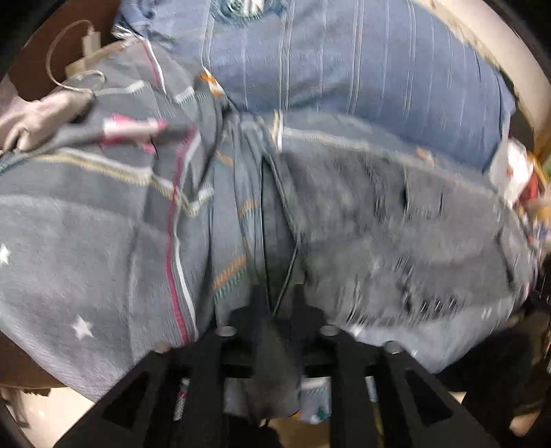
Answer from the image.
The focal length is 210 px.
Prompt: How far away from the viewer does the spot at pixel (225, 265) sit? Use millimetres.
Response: ~187 millimeters

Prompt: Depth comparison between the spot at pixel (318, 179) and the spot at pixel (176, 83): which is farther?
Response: the spot at pixel (176, 83)

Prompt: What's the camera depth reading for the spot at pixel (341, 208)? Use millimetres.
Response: ~210 millimeters

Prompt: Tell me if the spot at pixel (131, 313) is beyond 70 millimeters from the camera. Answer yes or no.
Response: yes

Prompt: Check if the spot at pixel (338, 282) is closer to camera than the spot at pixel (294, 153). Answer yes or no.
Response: yes

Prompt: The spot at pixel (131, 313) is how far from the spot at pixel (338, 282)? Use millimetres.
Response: ~172 millimeters

